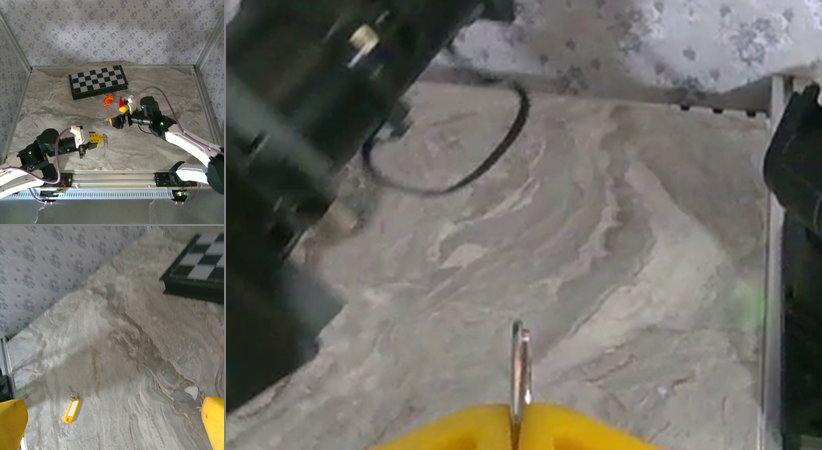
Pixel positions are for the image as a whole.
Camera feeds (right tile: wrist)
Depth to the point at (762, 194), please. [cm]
I'd say 62 cm.
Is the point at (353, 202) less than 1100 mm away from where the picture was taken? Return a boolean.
True
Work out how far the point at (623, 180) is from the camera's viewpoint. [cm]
That's 64 cm.
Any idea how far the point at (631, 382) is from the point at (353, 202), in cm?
Close to 26 cm.
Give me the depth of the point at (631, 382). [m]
Somewhere near 0.48 m.
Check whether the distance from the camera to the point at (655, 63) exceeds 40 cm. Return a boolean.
True
